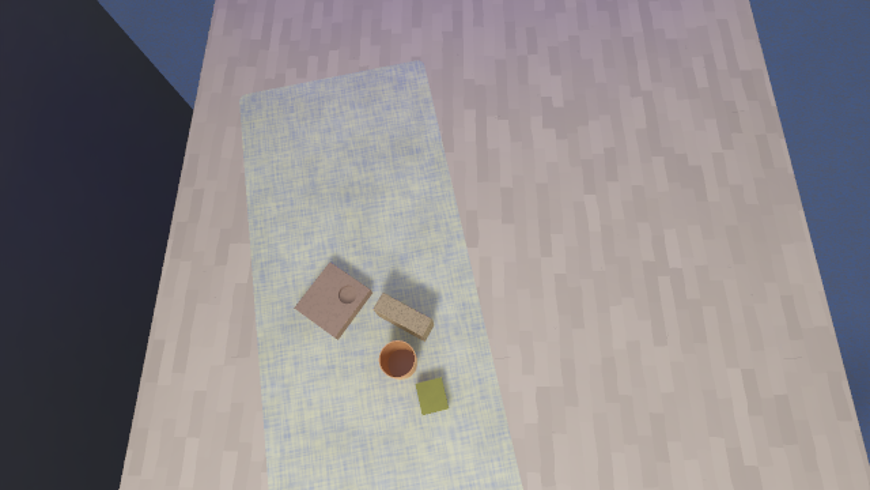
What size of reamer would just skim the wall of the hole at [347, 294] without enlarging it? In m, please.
~0.026 metres.
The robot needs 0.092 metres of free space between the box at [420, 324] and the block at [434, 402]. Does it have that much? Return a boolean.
False
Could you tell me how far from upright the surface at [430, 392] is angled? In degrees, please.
~90°.
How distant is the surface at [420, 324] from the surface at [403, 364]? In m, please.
~0.066 metres.
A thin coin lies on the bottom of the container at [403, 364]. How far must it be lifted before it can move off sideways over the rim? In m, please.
~0.054 metres.
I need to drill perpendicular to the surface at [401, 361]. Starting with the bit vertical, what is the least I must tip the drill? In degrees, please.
~0°.
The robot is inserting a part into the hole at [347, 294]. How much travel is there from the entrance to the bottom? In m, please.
~0.007 metres.
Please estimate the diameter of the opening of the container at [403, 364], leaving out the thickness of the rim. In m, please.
~0.042 metres.
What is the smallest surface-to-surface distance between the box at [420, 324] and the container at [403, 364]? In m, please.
~0.017 metres.
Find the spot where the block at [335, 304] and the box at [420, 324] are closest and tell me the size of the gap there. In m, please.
~0.024 metres.
